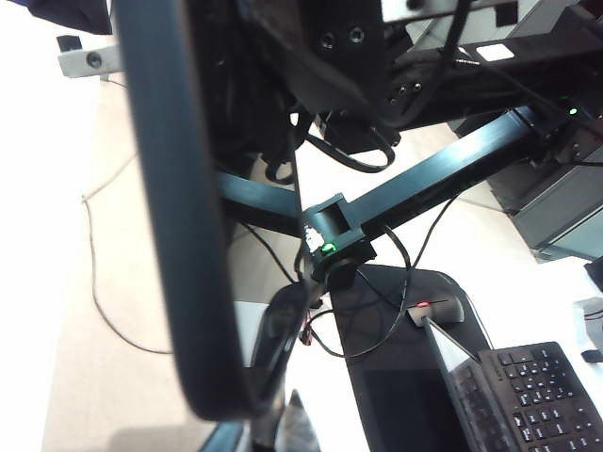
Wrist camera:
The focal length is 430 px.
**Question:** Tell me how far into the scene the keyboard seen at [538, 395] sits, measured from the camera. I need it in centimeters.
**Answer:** ~61.7 cm

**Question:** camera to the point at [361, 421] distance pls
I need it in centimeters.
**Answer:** ~47.6 cm

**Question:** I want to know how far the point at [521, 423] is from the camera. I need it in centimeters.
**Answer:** ~57.3 cm

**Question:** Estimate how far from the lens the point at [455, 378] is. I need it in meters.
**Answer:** ~0.422 m

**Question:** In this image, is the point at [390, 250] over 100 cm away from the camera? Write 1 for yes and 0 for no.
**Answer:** 0

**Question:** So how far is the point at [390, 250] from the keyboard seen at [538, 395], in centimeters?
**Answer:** ~30.1 cm

